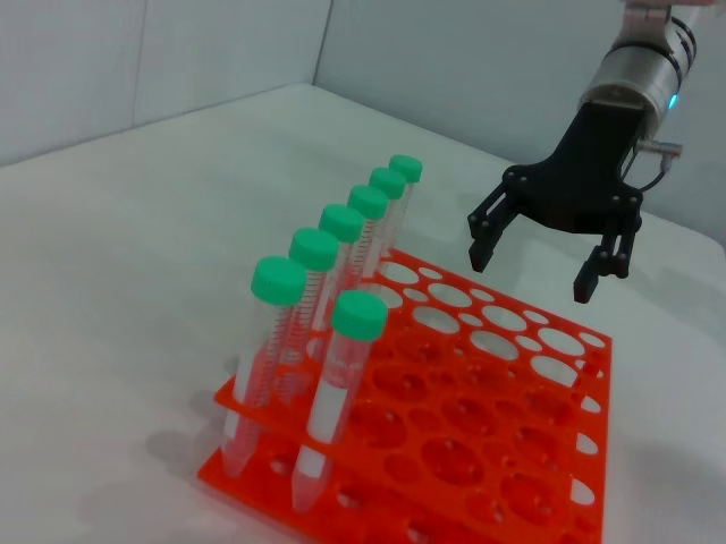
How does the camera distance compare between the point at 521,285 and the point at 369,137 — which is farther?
the point at 369,137

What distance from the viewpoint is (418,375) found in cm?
35.7

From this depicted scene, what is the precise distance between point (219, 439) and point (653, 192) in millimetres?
709

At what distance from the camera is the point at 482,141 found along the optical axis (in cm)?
91.9

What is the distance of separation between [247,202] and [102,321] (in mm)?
210

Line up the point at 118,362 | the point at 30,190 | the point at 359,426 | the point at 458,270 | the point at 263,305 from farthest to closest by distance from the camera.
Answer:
the point at 458,270
the point at 30,190
the point at 118,362
the point at 359,426
the point at 263,305

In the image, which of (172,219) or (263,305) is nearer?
(263,305)

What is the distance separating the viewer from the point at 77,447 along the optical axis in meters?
0.319

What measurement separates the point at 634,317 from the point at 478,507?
1.193 ft

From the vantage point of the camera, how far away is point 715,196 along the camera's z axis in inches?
33.47

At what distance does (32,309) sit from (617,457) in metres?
0.355

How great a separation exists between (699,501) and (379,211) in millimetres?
258

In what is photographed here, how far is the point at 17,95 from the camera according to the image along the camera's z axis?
50.2cm

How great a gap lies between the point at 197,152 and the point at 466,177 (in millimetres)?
316

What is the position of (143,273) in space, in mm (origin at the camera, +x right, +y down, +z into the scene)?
(-137, -1, 450)

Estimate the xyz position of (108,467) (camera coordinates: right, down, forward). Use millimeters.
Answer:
(-111, 87, 314)

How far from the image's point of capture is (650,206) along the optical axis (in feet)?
2.885

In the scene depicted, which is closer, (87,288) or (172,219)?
(87,288)

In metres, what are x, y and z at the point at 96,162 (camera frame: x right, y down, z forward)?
(-0.210, -0.091, 0.566)

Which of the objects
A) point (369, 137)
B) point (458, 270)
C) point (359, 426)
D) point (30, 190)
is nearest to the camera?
point (359, 426)

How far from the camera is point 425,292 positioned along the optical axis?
43.4 centimetres

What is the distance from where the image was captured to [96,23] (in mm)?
539

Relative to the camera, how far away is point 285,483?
1.051 feet
